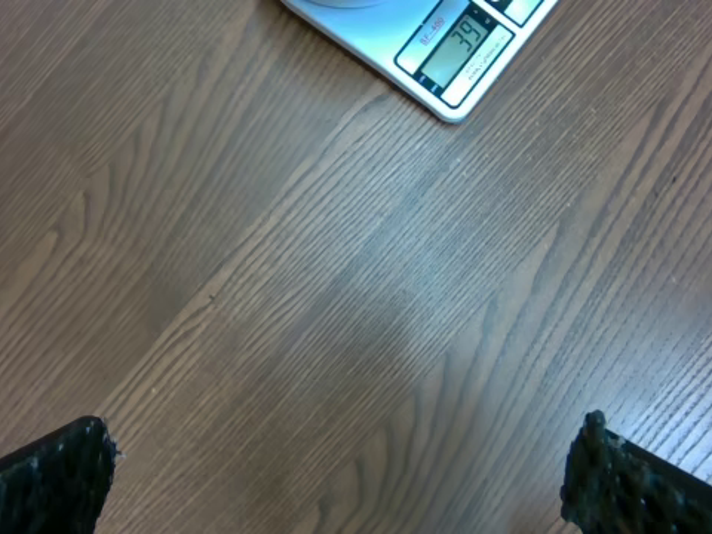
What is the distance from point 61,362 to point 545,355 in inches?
13.77

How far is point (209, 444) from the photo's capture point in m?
0.339

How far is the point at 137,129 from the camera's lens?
366mm

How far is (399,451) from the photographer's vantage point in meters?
0.327

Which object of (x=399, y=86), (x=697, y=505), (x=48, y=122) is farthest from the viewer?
(x=48, y=122)

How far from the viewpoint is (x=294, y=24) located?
362mm

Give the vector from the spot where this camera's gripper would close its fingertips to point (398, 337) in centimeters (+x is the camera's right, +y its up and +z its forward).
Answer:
(3.2, -1.5, 23.9)

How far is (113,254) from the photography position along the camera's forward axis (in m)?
0.358

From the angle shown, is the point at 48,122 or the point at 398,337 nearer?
the point at 398,337

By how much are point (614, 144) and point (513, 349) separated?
0.157 metres

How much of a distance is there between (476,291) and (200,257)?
199mm

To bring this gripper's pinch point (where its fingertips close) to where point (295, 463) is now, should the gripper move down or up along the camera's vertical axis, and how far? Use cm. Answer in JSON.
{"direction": "down", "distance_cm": 10.3}

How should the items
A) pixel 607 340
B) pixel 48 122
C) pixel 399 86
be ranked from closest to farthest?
pixel 607 340 → pixel 399 86 → pixel 48 122

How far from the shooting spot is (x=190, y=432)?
1.119 ft

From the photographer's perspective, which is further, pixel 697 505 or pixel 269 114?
pixel 269 114

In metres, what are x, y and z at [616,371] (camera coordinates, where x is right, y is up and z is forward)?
(0.172, -0.069, 0.320)

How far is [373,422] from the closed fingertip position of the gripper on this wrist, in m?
0.247

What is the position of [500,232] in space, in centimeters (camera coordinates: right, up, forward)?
(10.0, 2.4, 33.5)

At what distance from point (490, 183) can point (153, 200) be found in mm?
247

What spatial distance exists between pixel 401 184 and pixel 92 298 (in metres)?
0.245

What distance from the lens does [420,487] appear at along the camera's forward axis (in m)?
0.324

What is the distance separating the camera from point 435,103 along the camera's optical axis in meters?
0.330

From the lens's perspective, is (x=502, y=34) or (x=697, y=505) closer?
(x=697, y=505)

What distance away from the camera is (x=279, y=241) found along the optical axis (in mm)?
347

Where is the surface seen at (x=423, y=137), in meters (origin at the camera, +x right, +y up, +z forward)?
(0.048, 0.093, 0.345)

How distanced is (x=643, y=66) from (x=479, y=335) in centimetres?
21.9

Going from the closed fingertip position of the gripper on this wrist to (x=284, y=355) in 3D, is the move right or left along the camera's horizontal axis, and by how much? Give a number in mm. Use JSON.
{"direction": "left", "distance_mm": 48}
